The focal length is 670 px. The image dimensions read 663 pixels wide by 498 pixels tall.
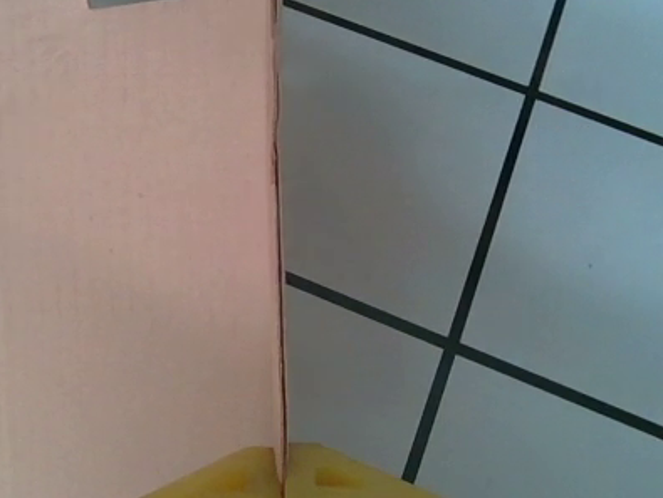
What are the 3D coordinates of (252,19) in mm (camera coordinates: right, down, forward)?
(-14, -40, 113)

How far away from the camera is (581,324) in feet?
0.71

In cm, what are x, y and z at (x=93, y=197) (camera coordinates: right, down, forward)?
(-4.4, -1.0, 12.0)

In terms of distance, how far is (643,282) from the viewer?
0.732ft

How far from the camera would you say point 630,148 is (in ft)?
0.79

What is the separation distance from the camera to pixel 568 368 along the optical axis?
20.9cm

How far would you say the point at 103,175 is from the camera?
0.12 m

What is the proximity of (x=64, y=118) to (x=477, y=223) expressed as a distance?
0.467 feet

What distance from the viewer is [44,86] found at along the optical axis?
0.398ft

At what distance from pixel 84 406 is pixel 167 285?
0.096 feet

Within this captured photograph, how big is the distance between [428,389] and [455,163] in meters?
0.08

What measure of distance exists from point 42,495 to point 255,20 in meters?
0.10

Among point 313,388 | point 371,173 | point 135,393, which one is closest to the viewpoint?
point 135,393

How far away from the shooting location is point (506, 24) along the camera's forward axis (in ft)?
0.83

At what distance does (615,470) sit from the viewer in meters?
0.20

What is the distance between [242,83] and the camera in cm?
11.3

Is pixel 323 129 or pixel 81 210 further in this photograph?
pixel 323 129

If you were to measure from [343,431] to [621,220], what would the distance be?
0.12 meters

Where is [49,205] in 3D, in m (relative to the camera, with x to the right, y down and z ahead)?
(-0.054, -0.008, 0.122)

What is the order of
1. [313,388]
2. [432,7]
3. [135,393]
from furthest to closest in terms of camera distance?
[432,7], [313,388], [135,393]

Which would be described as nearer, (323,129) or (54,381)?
(54,381)

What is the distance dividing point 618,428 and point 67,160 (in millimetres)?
173

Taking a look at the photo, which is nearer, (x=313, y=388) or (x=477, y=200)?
(x=313, y=388)
